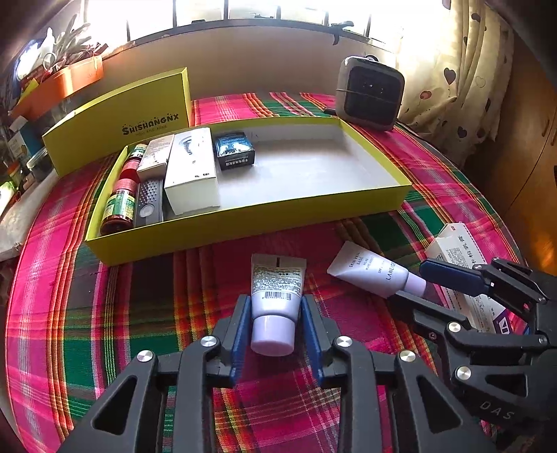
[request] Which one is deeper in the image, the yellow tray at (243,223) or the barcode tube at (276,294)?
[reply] the yellow tray
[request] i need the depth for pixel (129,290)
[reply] 0.127 meters
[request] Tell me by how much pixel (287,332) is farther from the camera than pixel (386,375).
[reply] 0.037 meters
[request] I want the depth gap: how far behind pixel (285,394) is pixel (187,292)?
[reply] 0.033 meters
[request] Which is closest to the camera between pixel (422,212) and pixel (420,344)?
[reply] pixel (420,344)
